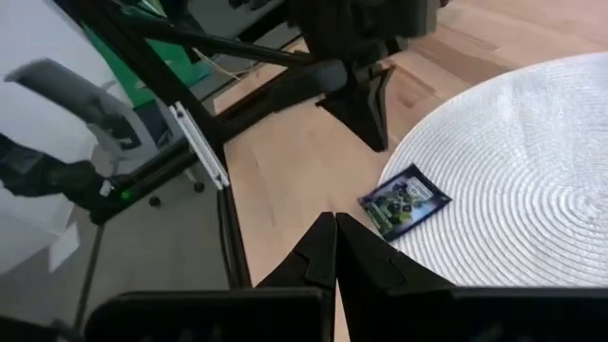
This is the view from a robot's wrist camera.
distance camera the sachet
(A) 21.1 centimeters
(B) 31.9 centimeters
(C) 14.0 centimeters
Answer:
B
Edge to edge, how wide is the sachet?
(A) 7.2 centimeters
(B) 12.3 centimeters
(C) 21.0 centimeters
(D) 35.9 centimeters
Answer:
A
